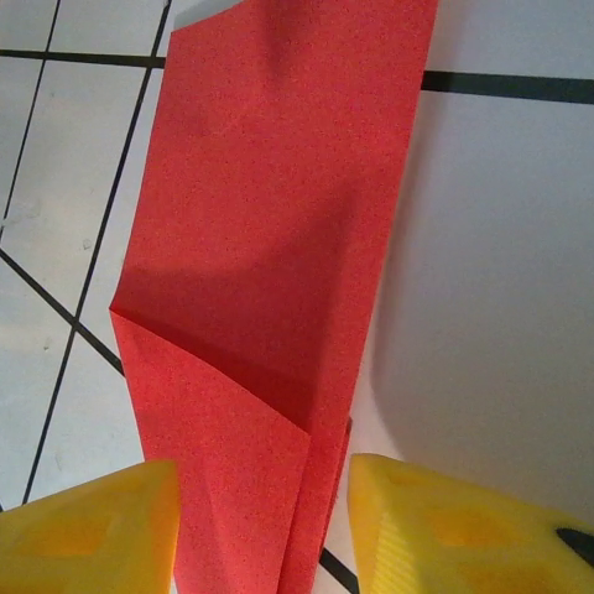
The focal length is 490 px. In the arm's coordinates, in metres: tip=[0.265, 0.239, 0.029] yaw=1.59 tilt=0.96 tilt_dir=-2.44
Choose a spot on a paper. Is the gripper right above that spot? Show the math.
Paper: at (243, 303)
Where the gripper would land: (314, 473)
Error right in the picture ~ -0.020 m
Error up in the picture ~ 0.041 m
Picture right, in the arm's axes = (cos(yaw), sin(yaw)) = (cos(1.59), sin(1.59)) = (-0.019, 1.000)
Picture up, in the arm's axes = (-sin(yaw), cos(yaw)) = (-1.000, -0.019)
Move = error right * picture right + error up * picture up = -0.020 * (-0.019, 1.000) + 0.041 * (-1.000, -0.019) = (-0.041, -0.021) m
Target = tip + move = (0.265, 0.239) + (-0.041, -0.021) = (0.224, 0.218) m
Distance to move = sqrt((-0.041)**2 + (-0.021)**2) = 0.046 m
Lined up (within 0.02 m)? 0.046 >= 0.02, so no
